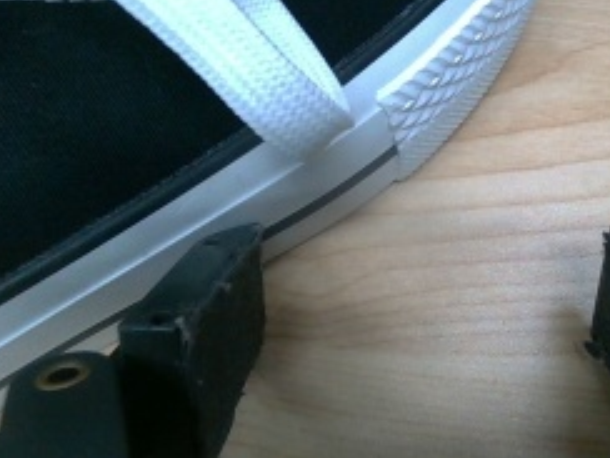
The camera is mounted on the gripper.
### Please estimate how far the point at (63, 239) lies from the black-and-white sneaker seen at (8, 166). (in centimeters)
1.2 cm

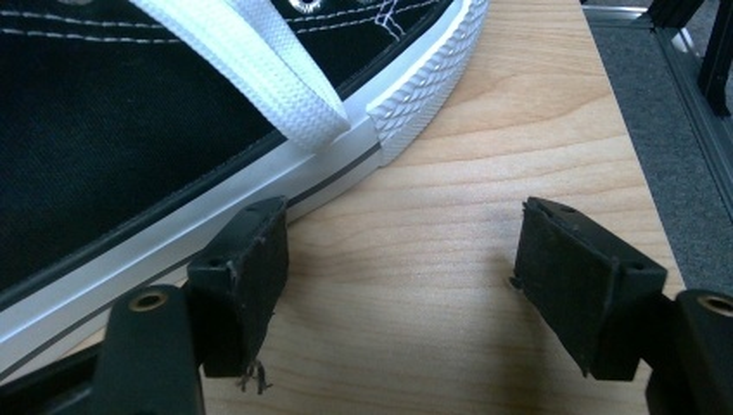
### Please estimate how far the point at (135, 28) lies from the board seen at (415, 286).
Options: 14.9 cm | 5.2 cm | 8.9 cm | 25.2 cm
8.9 cm

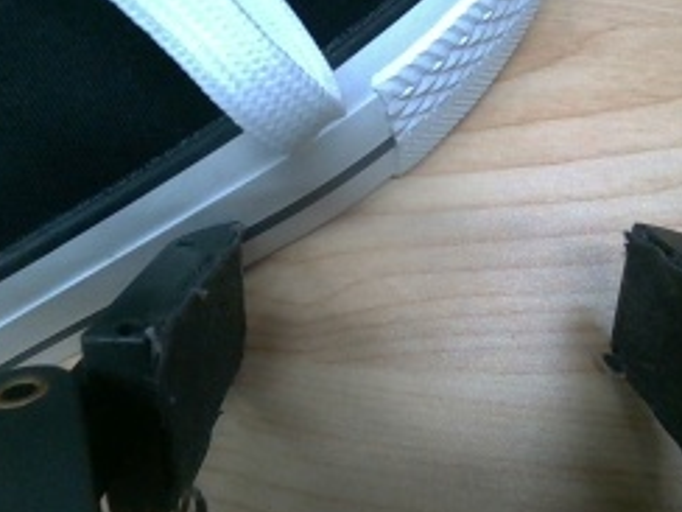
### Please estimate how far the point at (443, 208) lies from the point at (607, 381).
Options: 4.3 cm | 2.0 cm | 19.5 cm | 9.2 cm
4.3 cm

